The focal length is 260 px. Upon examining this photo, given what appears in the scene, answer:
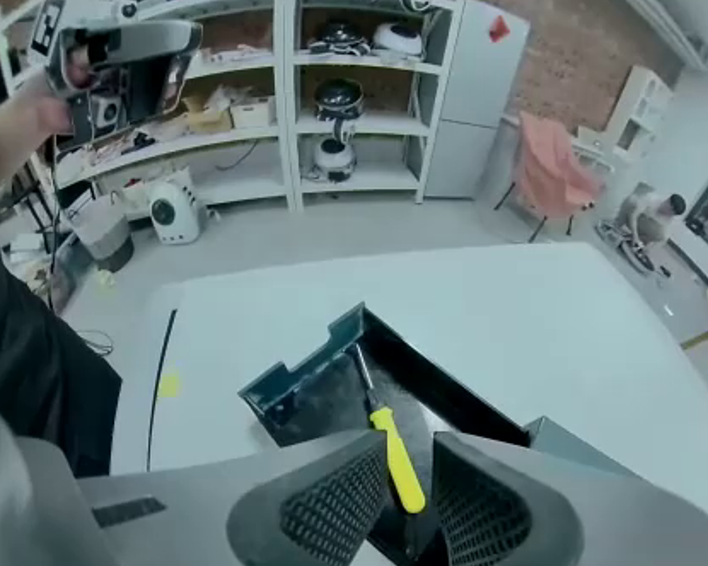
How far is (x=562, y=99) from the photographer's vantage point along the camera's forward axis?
77.65 inches

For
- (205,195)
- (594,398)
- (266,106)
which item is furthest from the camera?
(205,195)

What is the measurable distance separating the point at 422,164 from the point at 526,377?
6.559ft

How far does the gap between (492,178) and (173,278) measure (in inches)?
106.58

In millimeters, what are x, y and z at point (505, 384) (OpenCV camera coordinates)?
(169, 115, 244)

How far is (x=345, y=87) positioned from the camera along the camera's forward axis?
5.300 feet

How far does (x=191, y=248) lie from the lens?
5.756ft

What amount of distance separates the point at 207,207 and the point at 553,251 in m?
2.203

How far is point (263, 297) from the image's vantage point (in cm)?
33.0

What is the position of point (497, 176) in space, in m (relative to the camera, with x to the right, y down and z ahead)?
(1.313, -1.049, 2.123)

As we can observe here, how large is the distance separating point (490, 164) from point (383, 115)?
42.59 inches

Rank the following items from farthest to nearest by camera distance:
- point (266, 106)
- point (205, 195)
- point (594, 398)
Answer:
1. point (205, 195)
2. point (266, 106)
3. point (594, 398)

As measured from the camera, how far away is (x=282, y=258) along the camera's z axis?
169.4 cm

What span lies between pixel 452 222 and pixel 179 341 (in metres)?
2.050

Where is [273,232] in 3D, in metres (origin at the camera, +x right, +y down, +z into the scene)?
(-0.573, -0.358, 1.852)

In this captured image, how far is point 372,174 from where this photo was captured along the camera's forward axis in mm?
2086

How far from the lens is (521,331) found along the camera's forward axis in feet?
0.957

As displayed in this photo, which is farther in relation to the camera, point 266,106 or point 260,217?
point 260,217

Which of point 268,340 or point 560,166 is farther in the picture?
point 560,166

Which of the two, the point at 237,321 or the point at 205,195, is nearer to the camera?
the point at 237,321

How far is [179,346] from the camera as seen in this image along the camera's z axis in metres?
0.287

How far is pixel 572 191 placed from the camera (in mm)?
1651

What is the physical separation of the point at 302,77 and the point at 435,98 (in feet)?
3.565
